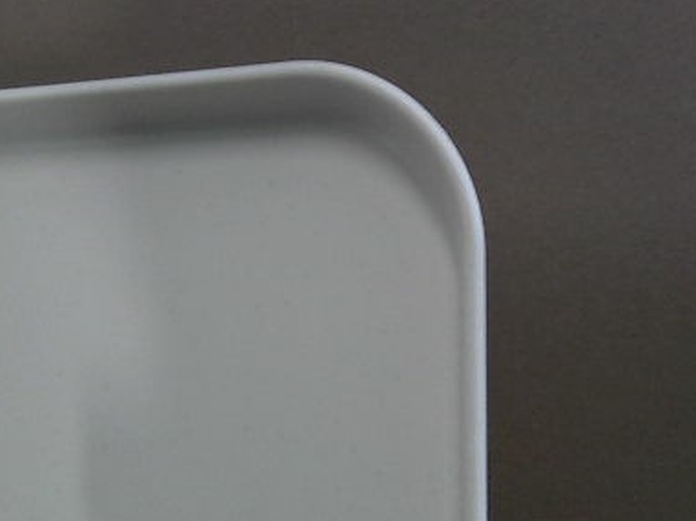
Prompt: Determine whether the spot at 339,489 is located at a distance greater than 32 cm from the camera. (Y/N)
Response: N

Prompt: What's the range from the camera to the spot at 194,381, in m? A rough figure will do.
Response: 0.19 m

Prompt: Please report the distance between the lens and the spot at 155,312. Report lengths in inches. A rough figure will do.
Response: 8 in

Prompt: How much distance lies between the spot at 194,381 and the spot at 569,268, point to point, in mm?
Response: 90 mm

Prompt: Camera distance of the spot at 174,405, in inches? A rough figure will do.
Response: 8 in

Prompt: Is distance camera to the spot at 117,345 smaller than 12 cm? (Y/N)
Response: N

